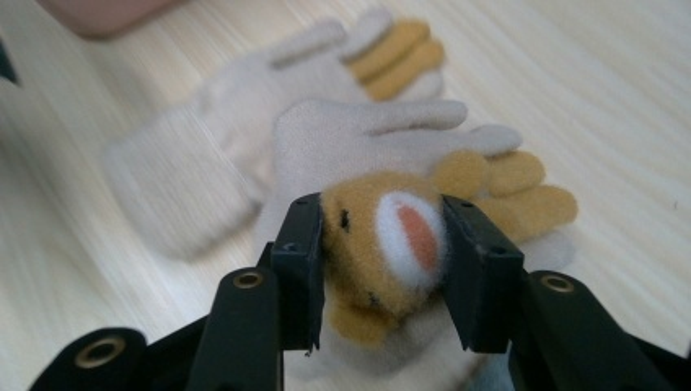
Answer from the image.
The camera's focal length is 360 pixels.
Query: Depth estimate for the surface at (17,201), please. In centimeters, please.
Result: 19.2 cm
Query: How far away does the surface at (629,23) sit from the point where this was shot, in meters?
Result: 0.243 m
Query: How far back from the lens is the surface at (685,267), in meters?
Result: 0.186 m
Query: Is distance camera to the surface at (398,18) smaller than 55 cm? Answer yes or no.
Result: yes
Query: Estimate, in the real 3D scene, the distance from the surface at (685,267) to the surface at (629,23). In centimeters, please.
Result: 16.8 cm
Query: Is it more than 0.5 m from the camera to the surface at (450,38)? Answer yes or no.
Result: no
